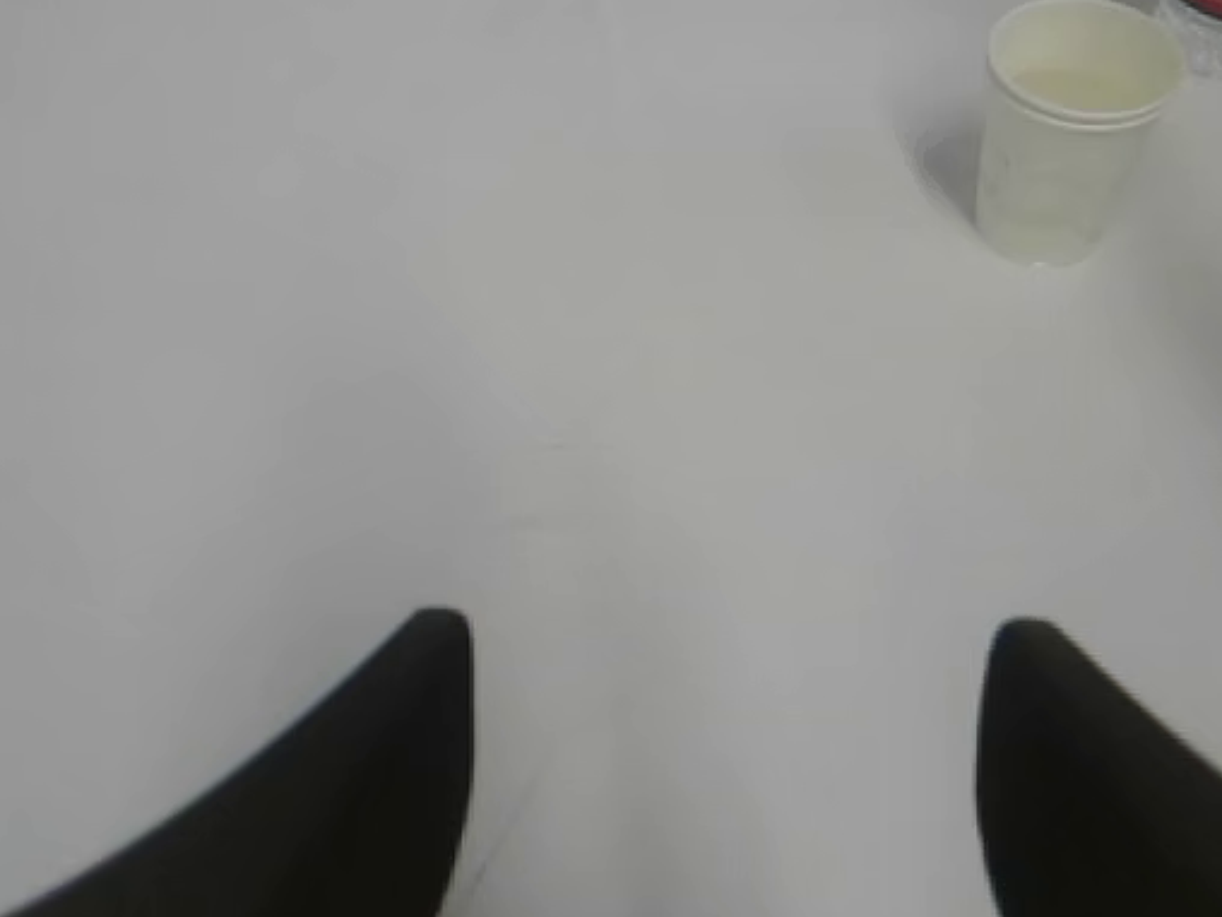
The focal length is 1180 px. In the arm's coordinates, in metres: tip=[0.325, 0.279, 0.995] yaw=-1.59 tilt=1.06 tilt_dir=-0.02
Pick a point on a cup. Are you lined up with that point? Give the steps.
Cup: at (1071, 131)
Where the gripper would land if lowered vertically: below the image
Error right in the image ~ 0.124 m
Error up in the image ~ 0.282 m
Image right, in the arm's axes = (cos(yaw), sin(yaw)) = (cos(-1.59), sin(-1.59)) = (-0.019, -1.000)
Image up, in the arm's axes = (-sin(yaw), cos(yaw)) = (1.000, -0.019)
Move = error right * image right + error up * image up = 0.124 * (-0.019, -1.000) + 0.282 * (1.000, -0.019) = (0.280, -0.129) m
Goal = tip + move = (0.325, 0.279) + (0.280, -0.129) = (0.605, 0.150) m
Length of the move = sqrt(0.280**2 + (-0.129)**2) = 0.308 m
Lined up (within 0.02 m)? 0.308 >= 0.02, so no
